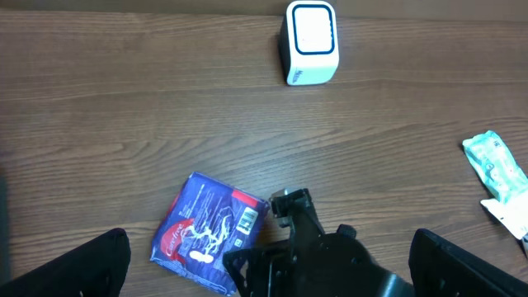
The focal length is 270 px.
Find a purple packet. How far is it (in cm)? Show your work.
Position in the image: (211, 223)
Edge pixels: (189, 277), (228, 185)
Apparent size = √((228 − 189)² + (277 − 185)²) = 100 px
Real size ≈ 12.3 cm
Distance = focal length × real size ÷ apparent size = 270 × 12.3 ÷ 100 = 33.2 cm
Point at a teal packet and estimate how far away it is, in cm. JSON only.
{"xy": [490, 157], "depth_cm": 50.4}
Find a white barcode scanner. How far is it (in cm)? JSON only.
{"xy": [308, 49], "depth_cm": 45.0}
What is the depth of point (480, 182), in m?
0.513
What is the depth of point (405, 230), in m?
0.456
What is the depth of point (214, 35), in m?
0.504
